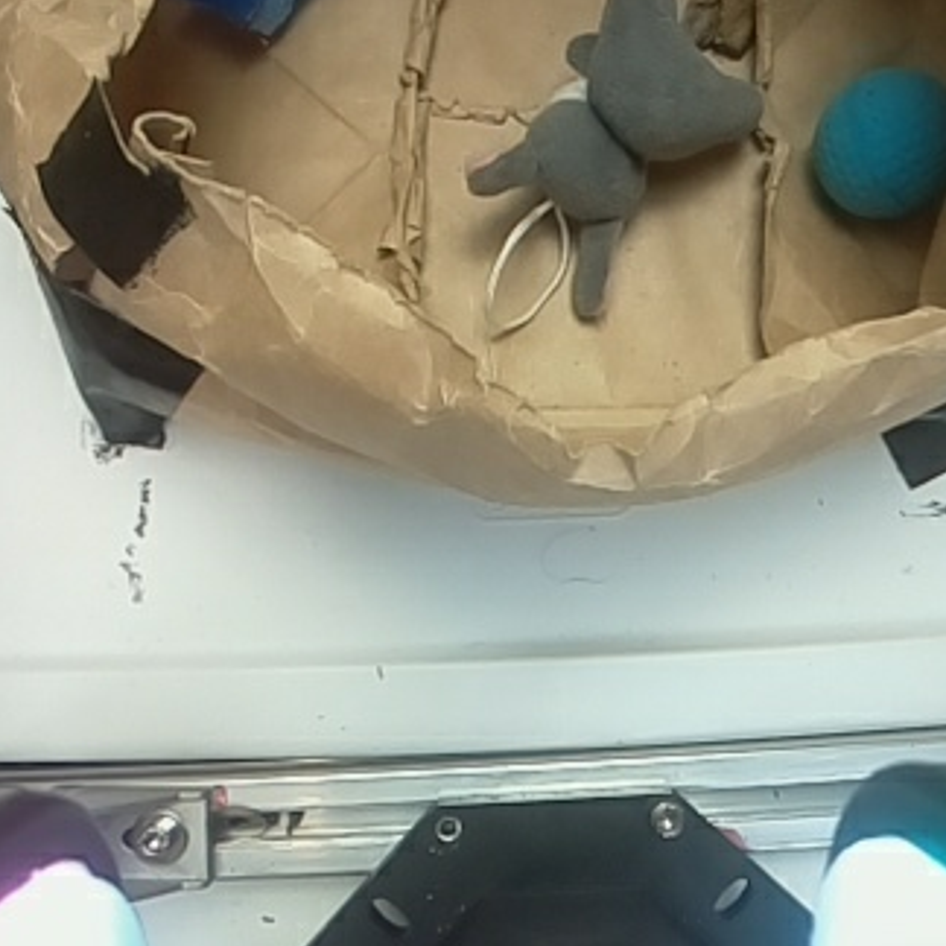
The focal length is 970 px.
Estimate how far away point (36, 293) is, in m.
0.290
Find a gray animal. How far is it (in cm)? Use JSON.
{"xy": [649, 100], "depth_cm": 25.0}
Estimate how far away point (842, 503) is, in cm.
28.3
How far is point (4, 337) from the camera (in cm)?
28.9
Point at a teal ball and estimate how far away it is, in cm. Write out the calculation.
Position in the image: (889, 135)
Edge pixels: (887, 68), (887, 217)
Size in pixels = 217 − 68 = 149 px
Real size ≈ 4.2 cm
Distance from the camera = focal length × real size / size in pixels = 970 × 4.2 / 149 = 27.3 cm
